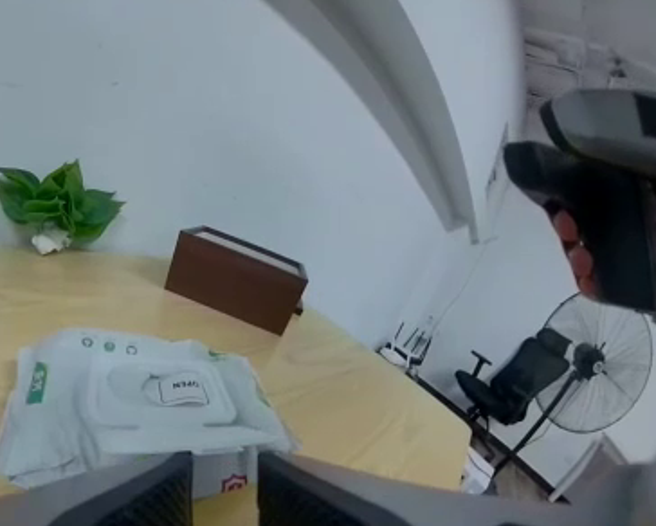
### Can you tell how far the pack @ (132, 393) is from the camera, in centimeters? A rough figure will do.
12 cm

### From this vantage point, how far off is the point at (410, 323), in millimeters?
2356 mm

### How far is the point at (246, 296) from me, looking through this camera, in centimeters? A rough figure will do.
39 cm

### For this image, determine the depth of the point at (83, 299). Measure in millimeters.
235 mm

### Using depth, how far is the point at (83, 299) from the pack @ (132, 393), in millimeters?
209 mm

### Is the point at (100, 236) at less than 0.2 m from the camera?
nope

